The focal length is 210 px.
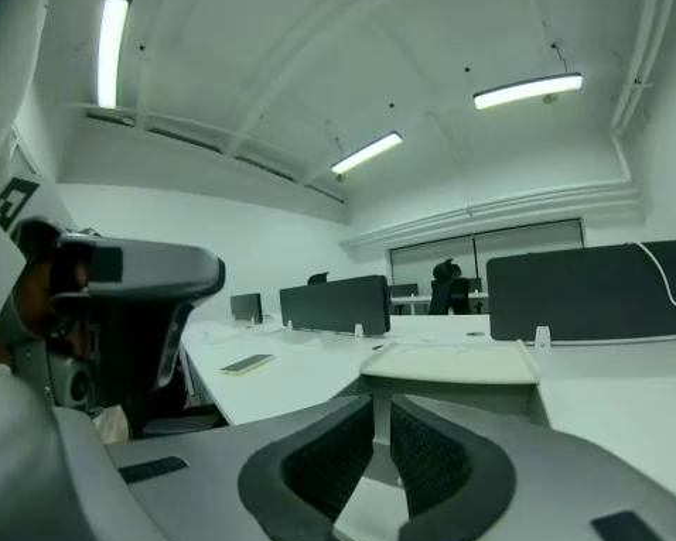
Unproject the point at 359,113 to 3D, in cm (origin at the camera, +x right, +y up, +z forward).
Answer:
(23.6, 227.3, 275.0)

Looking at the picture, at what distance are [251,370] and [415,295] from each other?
12.272 feet

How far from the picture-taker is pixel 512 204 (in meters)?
2.314

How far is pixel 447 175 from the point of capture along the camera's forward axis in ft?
10.962

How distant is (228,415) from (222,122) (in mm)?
3845

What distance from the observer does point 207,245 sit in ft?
9.888

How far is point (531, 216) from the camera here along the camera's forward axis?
2370 mm

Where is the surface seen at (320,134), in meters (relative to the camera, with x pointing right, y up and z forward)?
(-0.343, 2.184, 3.222)

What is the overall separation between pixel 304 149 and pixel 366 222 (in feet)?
6.386

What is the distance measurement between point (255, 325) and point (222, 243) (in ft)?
6.826

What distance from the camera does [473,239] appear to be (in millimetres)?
3256

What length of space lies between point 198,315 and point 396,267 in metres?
3.675

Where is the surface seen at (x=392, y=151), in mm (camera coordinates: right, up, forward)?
(892, 2116, 3465)

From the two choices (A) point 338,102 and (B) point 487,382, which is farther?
(A) point 338,102

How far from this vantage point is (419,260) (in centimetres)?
405.0

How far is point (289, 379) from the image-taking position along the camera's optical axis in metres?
0.478

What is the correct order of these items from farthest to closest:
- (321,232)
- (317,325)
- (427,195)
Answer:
(321,232) → (427,195) → (317,325)

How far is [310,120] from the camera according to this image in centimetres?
291.6

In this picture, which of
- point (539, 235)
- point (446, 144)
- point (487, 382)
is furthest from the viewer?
point (446, 144)

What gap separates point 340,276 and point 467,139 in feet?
11.499

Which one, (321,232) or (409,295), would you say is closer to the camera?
(409,295)

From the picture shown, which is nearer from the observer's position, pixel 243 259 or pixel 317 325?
pixel 317 325

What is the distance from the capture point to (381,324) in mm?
775
